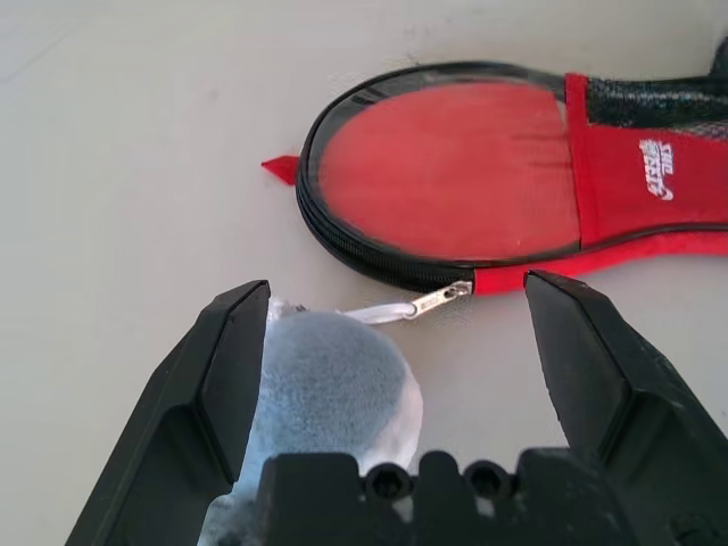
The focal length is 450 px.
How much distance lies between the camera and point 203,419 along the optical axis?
0.257 ft

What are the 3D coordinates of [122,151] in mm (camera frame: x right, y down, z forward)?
(-162, -83, 299)

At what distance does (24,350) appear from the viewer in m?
0.211

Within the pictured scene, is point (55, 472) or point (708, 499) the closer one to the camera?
point (708, 499)

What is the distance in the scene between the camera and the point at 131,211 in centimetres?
26.4

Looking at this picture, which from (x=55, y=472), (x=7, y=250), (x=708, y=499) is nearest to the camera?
(x=708, y=499)

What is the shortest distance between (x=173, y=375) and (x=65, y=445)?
0.145m

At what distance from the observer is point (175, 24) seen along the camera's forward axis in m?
0.410

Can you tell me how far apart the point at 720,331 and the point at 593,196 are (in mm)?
83

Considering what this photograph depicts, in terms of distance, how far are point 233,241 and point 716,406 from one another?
23.2cm

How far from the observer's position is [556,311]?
102 mm

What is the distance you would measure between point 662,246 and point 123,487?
0.774 feet

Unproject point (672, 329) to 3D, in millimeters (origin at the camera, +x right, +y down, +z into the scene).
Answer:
(136, 23, 196)

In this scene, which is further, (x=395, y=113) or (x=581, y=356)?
(x=395, y=113)

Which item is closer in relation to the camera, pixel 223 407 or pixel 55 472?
pixel 223 407

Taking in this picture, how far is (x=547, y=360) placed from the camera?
0.348 feet

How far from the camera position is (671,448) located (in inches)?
2.68

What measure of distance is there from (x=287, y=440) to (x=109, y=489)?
51 mm

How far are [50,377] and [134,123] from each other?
194mm

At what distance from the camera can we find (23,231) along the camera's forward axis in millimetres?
258

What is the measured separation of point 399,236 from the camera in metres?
0.231

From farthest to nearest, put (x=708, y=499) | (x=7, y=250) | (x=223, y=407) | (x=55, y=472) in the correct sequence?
(x=7, y=250), (x=55, y=472), (x=223, y=407), (x=708, y=499)

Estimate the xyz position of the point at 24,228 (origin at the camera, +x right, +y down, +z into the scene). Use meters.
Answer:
(-0.198, -0.028, 0.260)
